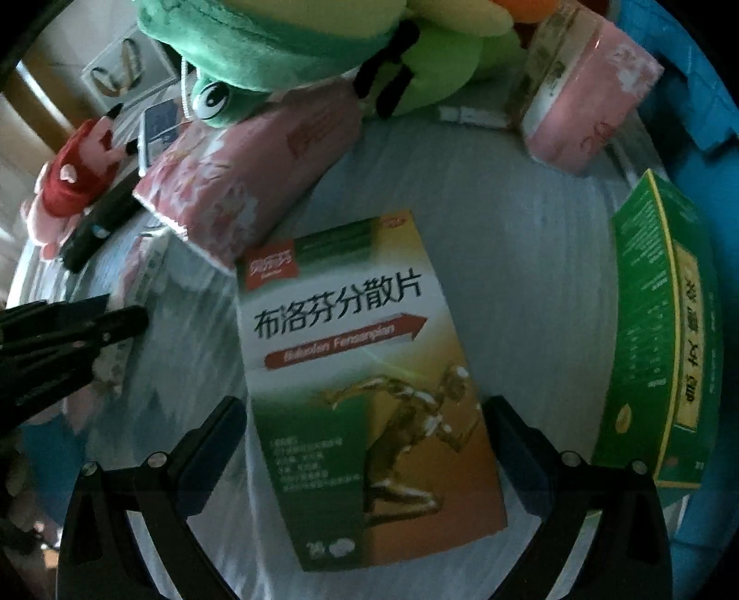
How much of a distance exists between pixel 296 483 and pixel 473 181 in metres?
0.179

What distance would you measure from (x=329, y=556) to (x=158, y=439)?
12.3 centimetres

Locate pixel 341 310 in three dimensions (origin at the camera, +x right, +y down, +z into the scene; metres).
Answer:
(-0.010, -0.001, 0.112)

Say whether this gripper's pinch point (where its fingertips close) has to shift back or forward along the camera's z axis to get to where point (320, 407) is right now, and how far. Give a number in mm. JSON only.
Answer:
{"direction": "back", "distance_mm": 31}

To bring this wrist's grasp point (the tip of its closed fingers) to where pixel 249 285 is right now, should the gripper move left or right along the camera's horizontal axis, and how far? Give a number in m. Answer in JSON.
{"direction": "left", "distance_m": 0.055}

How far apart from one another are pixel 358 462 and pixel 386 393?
0.027 metres

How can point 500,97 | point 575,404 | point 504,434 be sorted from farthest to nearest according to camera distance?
point 500,97 → point 575,404 → point 504,434

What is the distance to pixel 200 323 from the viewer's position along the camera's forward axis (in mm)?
144

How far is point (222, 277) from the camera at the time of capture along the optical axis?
0.495 feet

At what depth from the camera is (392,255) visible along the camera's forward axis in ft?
0.388

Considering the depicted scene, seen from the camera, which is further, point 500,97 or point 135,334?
point 500,97

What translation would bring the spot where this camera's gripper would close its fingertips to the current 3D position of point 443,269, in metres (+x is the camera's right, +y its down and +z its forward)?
(0.037, -0.058, 0.007)

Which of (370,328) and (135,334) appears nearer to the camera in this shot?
(370,328)

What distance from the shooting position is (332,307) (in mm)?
113

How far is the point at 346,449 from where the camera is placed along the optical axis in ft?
0.301

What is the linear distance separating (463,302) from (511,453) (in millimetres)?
73

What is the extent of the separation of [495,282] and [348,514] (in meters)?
0.121

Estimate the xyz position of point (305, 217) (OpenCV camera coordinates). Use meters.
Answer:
(-0.035, -0.055, 0.155)

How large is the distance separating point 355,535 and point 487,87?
1.051ft

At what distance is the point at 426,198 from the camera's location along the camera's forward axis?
0.150 m

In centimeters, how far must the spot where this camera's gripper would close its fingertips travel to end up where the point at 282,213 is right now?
10.6

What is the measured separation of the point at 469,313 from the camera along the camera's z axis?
128 mm

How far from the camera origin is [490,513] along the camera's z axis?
0.248 ft

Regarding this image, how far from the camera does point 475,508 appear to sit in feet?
0.255

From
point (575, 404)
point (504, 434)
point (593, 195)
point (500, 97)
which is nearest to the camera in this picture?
point (504, 434)

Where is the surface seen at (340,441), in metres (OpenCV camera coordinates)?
(-0.009, 0.045, 0.093)

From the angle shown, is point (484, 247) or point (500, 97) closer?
point (484, 247)
